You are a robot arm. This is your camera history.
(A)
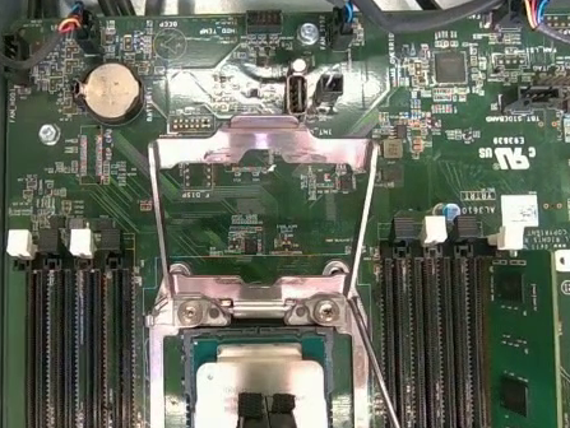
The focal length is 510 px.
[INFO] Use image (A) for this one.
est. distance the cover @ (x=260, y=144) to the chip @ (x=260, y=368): 0.076 metres
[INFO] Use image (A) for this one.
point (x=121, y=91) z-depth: 0.174 metres
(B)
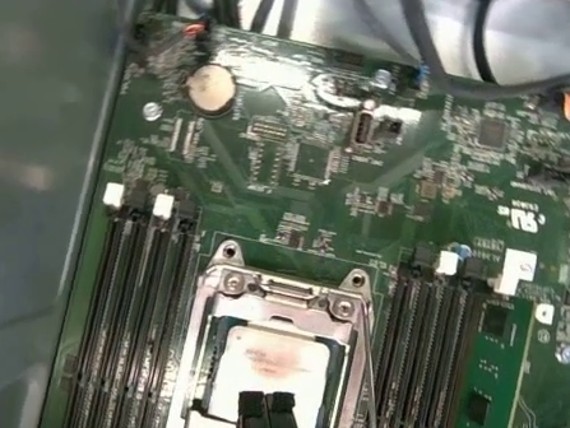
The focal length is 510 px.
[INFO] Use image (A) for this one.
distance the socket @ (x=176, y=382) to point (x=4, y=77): 0.127 metres
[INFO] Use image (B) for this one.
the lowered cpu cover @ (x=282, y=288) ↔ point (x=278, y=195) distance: 0.040 metres
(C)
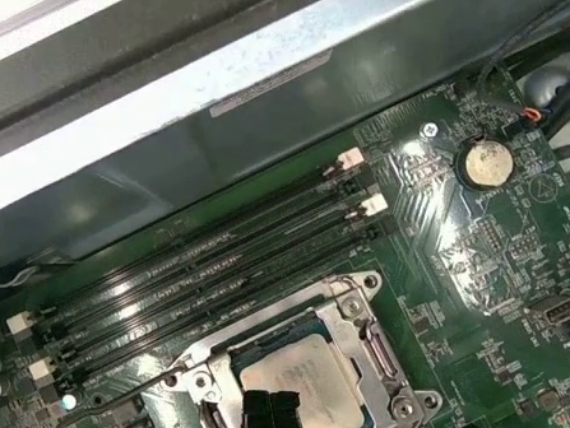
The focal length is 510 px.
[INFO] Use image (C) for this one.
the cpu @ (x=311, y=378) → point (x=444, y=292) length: 0.067 metres
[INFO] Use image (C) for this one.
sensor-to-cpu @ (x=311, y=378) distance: 0.206 metres
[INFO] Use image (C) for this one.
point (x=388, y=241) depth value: 0.220 metres
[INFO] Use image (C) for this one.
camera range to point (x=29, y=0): 0.241 metres
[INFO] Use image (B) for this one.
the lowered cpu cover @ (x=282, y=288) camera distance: 0.210 metres
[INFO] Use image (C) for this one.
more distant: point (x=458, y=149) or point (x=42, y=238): point (x=458, y=149)
